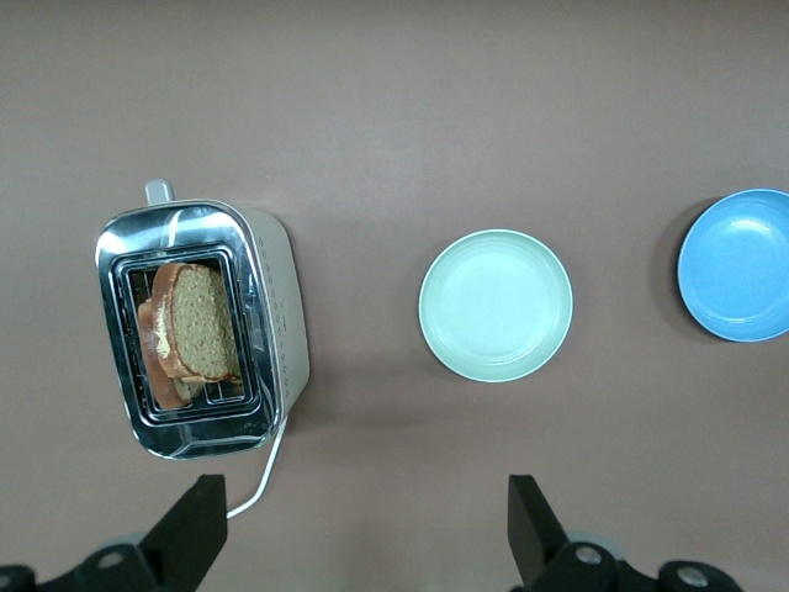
axial distance tip to the bread slice at 192,327 = 10.1in
the bread slice at 192,327 in-plane fingertip correction = 6.7in to the left, 0.7in up
the toaster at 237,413 from gripper fingertips = 13.3in
